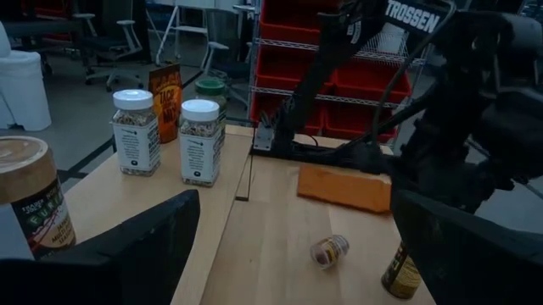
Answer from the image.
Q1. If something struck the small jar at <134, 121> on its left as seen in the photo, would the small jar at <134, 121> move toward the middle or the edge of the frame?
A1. The middle

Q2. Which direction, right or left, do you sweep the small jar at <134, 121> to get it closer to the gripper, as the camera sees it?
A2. Right

